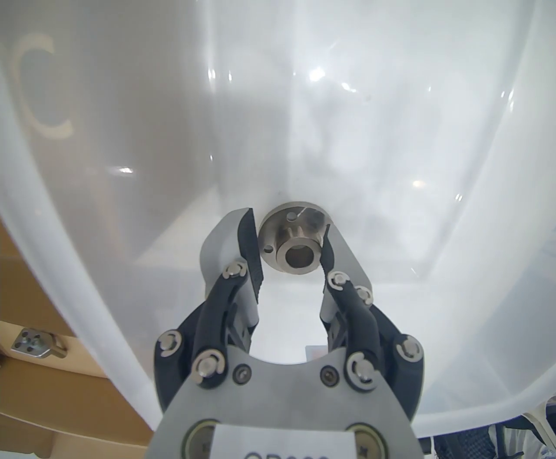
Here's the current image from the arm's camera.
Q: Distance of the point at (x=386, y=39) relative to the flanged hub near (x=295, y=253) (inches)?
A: 4.8 in
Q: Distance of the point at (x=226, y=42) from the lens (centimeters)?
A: The point at (x=226, y=42) sits about 9.2 cm away.
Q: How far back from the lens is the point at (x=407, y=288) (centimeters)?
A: The camera is 17.5 cm from the point at (x=407, y=288).
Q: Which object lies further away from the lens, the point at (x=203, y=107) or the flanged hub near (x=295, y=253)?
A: The flanged hub near (x=295, y=253) is more distant.
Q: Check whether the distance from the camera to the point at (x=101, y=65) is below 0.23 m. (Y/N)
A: Y.
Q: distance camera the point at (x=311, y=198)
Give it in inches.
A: Depth: 5.3 in.
